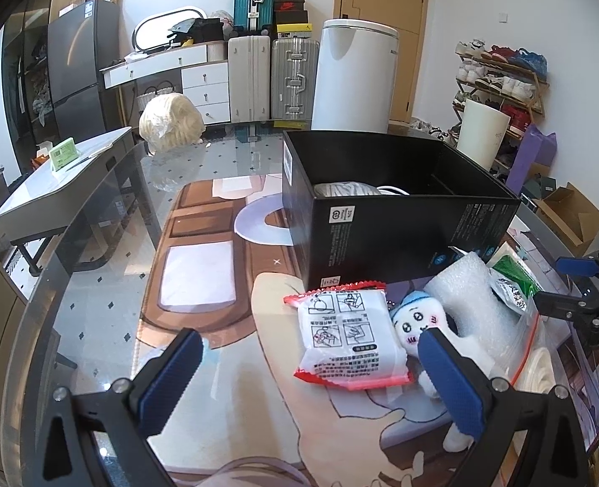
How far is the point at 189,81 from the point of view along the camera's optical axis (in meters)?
1.472

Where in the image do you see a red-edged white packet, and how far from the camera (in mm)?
[348, 341], 119 mm

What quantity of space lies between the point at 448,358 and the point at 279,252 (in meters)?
0.147

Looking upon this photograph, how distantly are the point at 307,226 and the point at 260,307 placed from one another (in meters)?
0.062

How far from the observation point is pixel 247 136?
430mm

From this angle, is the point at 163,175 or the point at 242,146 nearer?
the point at 163,175

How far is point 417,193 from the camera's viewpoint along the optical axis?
27.3 centimetres

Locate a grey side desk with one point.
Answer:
[61,178]

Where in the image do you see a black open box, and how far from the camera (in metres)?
(396, 224), 0.141 metres

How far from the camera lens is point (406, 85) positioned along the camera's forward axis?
2109mm

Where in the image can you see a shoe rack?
(501, 77)

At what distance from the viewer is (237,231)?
0.721 feet

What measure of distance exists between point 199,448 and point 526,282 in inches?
10.62

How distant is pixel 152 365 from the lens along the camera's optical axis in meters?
0.073

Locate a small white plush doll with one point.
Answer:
[413, 324]

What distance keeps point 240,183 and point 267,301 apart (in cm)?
16.7

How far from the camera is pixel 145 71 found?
51.53 inches

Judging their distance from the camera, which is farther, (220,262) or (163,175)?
(163,175)

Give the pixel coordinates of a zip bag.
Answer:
[526,354]

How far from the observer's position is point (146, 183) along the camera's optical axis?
0.301 meters

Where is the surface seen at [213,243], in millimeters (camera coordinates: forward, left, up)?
(207, 72, 1)

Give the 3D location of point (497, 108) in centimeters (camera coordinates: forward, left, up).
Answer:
(113.1, -127.3, 91.1)

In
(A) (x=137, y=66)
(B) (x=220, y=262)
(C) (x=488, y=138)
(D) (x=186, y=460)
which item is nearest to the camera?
(D) (x=186, y=460)
